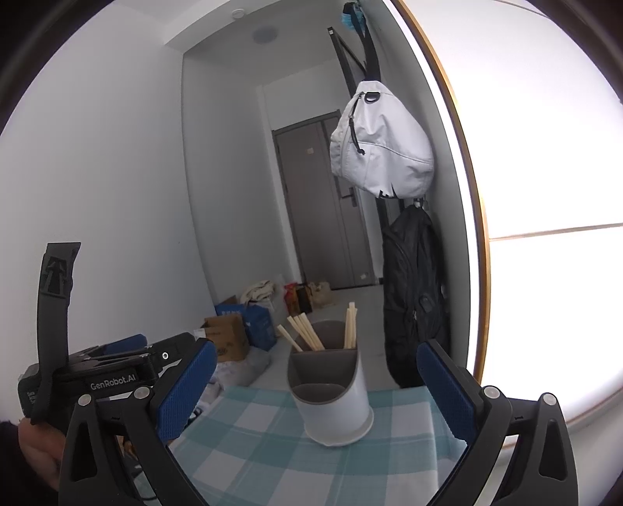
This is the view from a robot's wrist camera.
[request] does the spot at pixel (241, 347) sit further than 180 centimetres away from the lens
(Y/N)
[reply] N
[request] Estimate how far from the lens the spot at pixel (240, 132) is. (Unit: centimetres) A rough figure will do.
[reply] 196
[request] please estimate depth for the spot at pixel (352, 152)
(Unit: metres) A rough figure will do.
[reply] 0.43
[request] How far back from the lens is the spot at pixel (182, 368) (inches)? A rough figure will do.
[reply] 3
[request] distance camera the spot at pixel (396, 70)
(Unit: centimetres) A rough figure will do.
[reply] 40
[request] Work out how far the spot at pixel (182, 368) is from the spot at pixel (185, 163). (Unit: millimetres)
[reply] 1655
